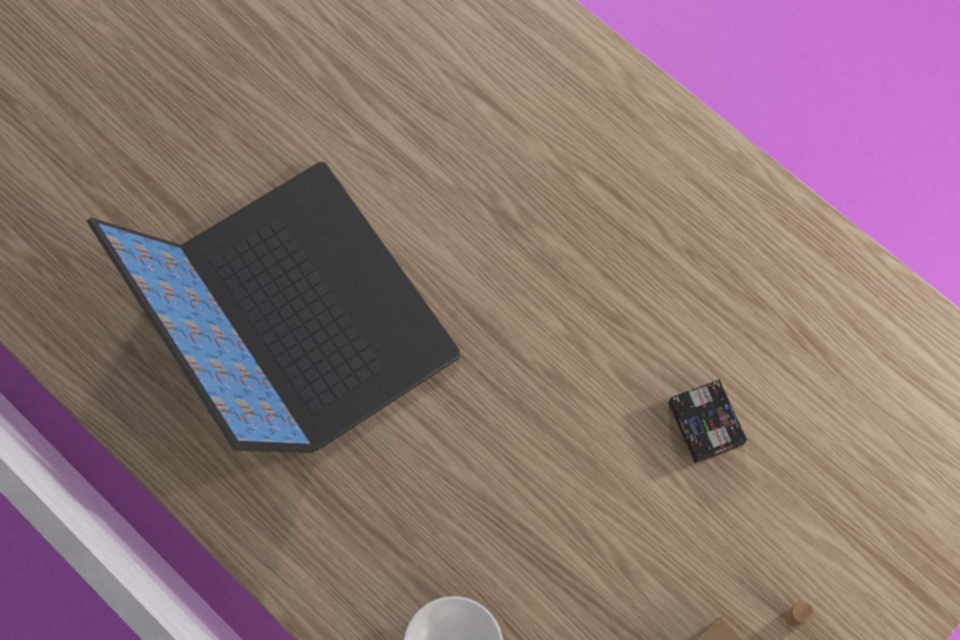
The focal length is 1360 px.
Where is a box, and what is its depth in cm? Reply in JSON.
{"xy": [707, 421], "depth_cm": 176.3}
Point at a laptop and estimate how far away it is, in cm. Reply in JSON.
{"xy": [285, 315], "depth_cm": 182.6}
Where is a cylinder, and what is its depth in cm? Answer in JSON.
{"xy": [798, 614], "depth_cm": 166.5}
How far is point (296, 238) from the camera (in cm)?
186.4
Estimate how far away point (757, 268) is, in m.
1.867
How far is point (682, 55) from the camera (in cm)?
267.5
